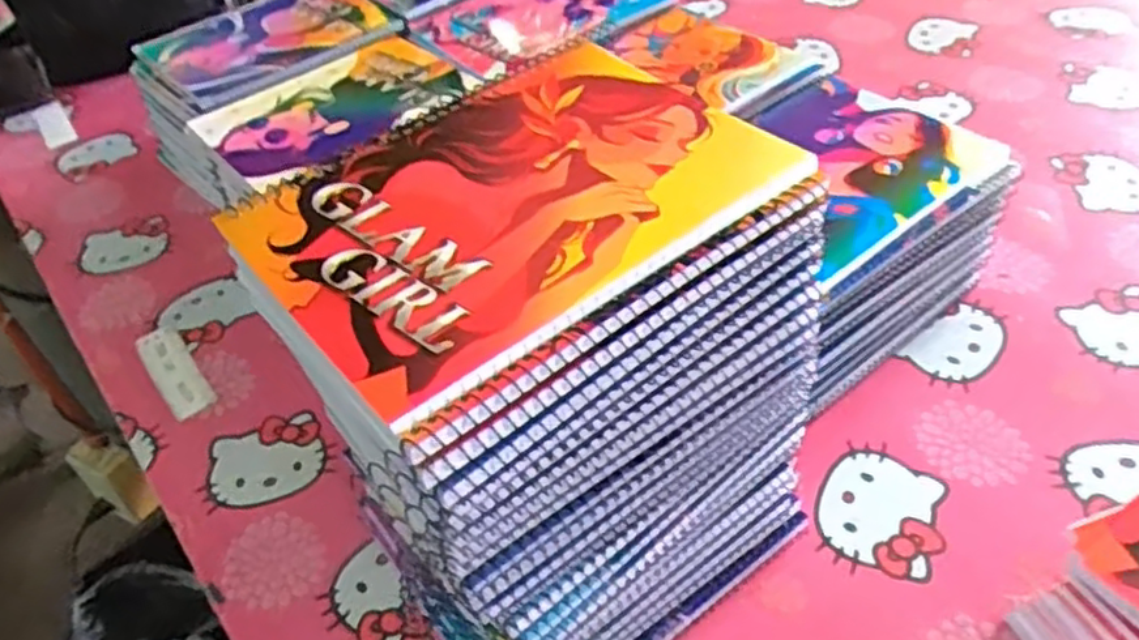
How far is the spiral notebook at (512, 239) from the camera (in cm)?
34.4
